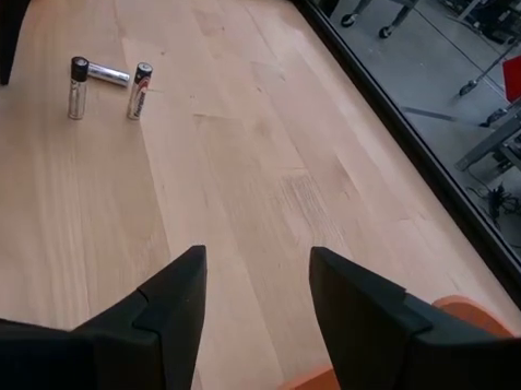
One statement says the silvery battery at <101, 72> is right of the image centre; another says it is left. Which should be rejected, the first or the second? the first
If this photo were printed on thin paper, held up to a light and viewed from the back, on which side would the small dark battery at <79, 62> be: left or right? right
